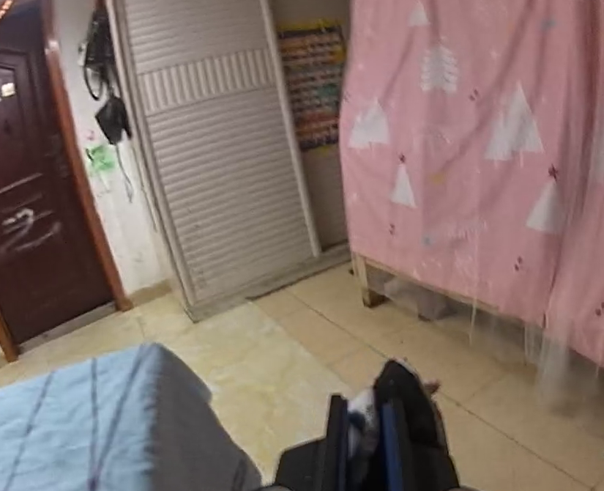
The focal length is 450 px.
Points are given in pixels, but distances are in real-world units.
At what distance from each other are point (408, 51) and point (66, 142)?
6.348 feet

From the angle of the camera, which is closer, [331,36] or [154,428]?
[154,428]

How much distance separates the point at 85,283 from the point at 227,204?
111.8 centimetres

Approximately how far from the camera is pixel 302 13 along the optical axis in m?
2.172

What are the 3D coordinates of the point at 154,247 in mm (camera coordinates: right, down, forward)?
(-873, -7, 2579)

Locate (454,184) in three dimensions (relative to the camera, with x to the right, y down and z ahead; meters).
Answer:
(0.463, -0.197, 1.330)

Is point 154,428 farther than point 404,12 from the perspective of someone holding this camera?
No

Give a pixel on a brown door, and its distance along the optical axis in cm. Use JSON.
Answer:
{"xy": [12, 176], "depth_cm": 225.8}

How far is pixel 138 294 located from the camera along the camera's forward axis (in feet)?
8.737

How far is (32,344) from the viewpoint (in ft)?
7.897

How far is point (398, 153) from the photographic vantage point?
1513 millimetres

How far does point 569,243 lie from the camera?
978mm

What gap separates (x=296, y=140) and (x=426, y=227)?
1033 millimetres

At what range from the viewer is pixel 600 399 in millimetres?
941

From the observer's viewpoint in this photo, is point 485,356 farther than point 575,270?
Yes

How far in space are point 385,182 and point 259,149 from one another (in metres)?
0.817

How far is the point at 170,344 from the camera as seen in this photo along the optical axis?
2.047 metres

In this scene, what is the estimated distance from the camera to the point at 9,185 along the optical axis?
7.396 ft
